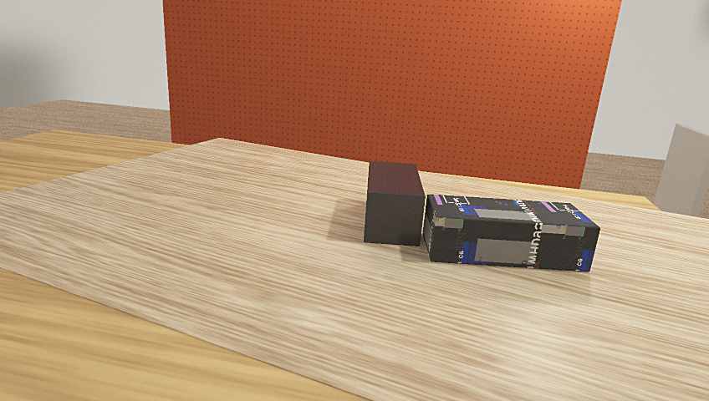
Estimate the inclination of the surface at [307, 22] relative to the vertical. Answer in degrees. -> 0°
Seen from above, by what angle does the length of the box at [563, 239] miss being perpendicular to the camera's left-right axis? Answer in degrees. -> 90°
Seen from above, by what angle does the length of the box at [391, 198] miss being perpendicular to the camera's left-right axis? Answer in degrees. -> 1°
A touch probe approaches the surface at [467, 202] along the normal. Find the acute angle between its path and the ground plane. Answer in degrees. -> 90°
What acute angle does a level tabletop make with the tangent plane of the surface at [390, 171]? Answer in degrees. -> 0°
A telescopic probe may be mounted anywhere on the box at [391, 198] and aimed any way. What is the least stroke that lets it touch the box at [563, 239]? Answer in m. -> 0.004 m
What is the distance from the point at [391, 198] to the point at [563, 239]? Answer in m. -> 0.130 m
